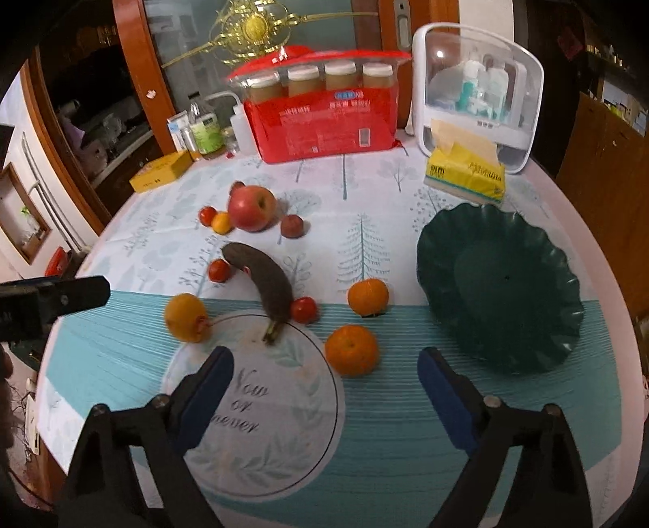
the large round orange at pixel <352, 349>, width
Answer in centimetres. 4.7 centimetres.
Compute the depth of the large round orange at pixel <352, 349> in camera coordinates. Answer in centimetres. 19.8 centimetres.
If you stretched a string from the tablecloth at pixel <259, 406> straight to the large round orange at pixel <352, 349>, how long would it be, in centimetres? 10.5 centimetres.
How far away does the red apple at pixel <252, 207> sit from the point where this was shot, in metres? 0.311 metres.
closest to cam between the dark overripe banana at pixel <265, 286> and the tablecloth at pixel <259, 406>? The tablecloth.
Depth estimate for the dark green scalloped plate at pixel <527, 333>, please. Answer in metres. 0.199 metres.
